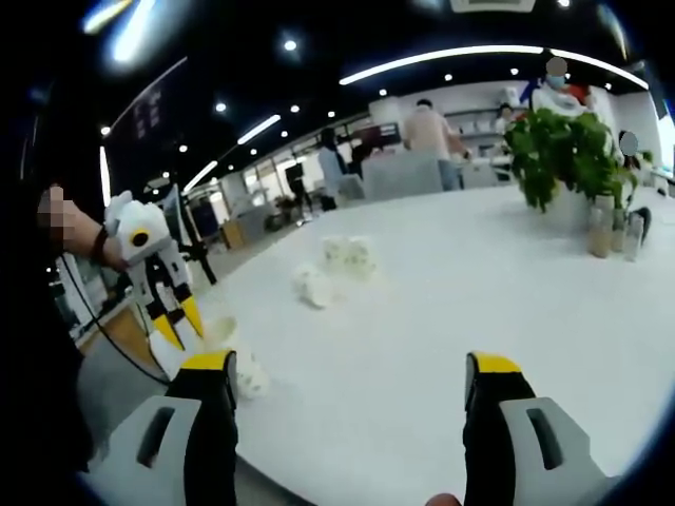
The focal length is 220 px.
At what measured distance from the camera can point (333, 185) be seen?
2.83 meters

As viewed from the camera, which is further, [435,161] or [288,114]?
[288,114]

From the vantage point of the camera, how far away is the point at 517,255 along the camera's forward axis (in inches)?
13.75

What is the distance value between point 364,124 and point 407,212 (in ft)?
16.51

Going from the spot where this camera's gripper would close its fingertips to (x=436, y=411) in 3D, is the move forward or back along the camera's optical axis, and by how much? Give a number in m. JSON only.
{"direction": "forward", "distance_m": 0.036}

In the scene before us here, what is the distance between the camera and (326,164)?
2.76 m

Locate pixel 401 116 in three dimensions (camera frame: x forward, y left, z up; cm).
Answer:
(434.4, -121.3, 322.9)

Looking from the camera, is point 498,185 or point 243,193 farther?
point 243,193

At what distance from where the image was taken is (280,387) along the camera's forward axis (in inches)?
9.55

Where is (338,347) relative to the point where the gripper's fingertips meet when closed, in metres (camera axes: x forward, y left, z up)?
(0.164, 0.026, -0.070)

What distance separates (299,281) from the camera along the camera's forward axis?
409mm

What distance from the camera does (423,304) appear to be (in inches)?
12.84

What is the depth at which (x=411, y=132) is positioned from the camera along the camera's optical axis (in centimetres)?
217.9

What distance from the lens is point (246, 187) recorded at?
5187 mm

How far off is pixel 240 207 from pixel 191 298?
18.356 feet

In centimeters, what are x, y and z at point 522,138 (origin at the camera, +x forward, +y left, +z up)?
(32.2, -37.4, 25.4)

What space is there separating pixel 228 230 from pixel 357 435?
5.49 m

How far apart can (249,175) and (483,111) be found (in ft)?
19.09

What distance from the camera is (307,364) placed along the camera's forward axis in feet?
0.90

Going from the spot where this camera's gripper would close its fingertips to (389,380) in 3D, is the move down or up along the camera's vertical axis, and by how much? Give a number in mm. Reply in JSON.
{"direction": "down", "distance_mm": 81}

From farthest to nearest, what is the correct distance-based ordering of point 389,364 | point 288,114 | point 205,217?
point 205,217
point 288,114
point 389,364

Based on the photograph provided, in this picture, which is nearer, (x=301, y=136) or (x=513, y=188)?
(x=513, y=188)

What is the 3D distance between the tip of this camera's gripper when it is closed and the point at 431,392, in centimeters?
12.4

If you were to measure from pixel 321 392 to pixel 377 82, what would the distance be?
5162 mm

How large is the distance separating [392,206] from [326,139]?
220.5 cm

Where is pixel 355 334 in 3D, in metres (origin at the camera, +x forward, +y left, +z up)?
(0.307, -0.010, -0.112)

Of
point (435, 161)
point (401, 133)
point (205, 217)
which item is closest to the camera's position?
point (435, 161)
